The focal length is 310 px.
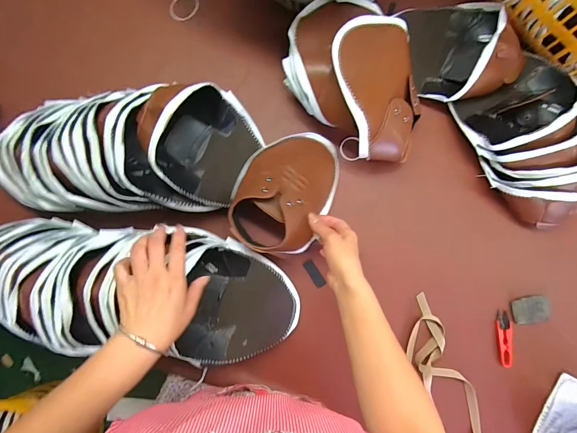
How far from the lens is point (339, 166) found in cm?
61.2

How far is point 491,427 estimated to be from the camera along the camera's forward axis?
0.57 m

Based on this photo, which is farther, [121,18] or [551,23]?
[121,18]

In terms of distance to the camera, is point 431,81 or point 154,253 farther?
point 431,81

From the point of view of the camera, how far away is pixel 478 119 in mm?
596

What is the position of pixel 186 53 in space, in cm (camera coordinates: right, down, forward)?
(-36.4, -58.3, 111.6)

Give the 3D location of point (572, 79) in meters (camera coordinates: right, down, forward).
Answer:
(0.499, -0.241, 0.548)

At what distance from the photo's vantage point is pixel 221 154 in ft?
1.90

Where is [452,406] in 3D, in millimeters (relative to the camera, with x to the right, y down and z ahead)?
(305, 354, 581)

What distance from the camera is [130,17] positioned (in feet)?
3.16

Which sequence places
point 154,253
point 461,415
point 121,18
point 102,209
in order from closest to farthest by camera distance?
point 154,253, point 102,209, point 461,415, point 121,18

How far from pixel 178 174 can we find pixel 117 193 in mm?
98

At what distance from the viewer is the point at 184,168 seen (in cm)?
54.2

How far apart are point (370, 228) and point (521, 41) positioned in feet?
1.46

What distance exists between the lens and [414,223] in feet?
2.05

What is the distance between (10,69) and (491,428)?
1.30 m

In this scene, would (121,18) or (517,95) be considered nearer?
(517,95)

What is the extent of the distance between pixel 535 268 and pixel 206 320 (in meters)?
0.62

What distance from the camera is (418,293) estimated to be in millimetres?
606

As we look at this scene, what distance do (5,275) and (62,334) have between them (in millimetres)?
131

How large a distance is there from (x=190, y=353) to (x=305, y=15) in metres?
0.61

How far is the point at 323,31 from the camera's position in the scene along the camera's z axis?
0.54 m

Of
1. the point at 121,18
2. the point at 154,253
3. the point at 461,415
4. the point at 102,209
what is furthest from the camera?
the point at 121,18
